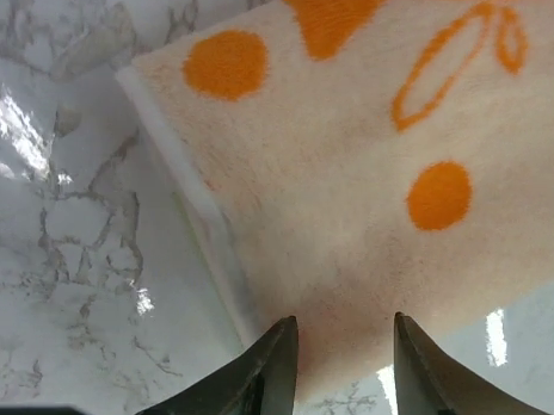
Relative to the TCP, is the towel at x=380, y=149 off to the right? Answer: Yes.
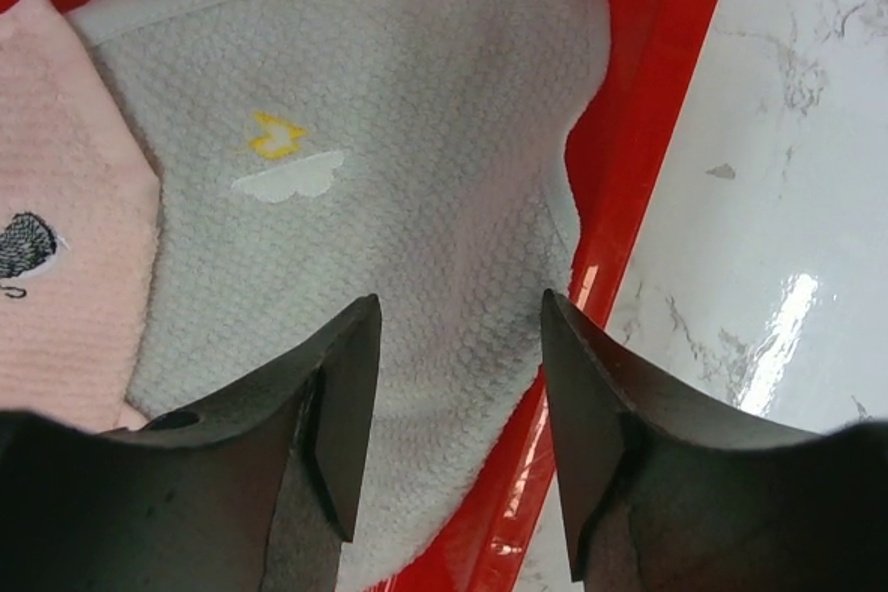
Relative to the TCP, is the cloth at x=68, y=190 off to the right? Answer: No.
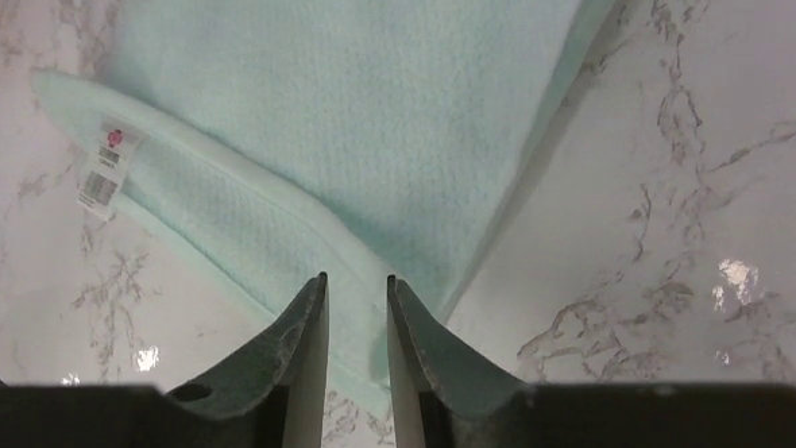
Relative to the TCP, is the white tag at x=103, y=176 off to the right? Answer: No.
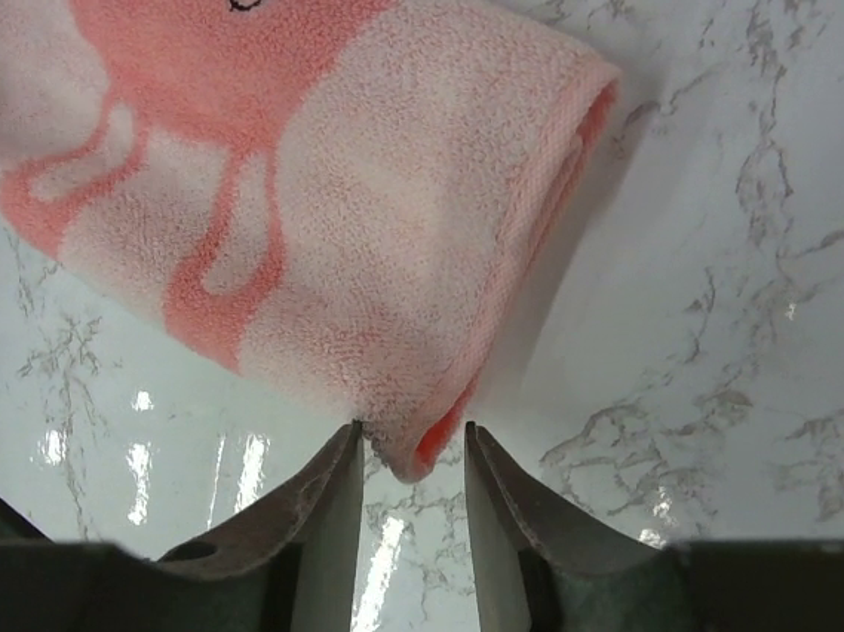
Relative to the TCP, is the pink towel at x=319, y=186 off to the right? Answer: No.
